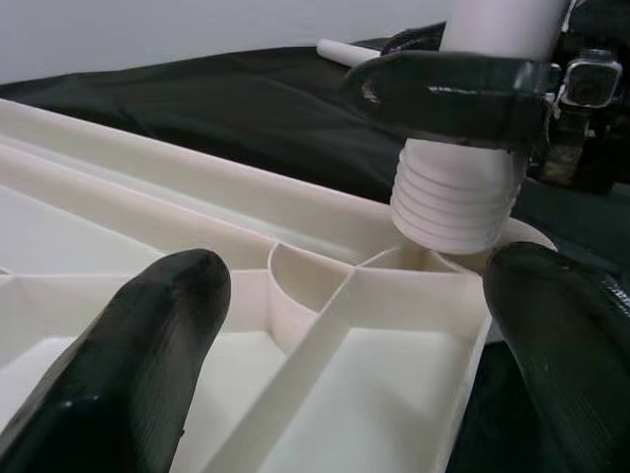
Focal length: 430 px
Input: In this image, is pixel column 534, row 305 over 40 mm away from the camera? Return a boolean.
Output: true
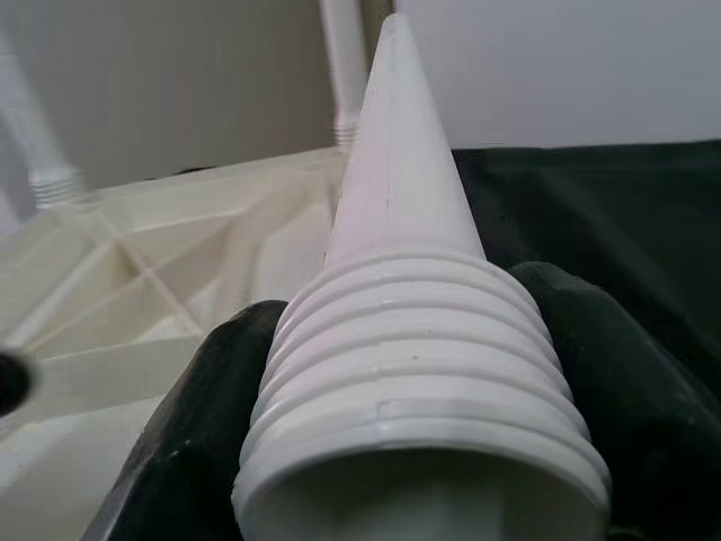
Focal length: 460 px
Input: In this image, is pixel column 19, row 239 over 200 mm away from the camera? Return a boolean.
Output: true
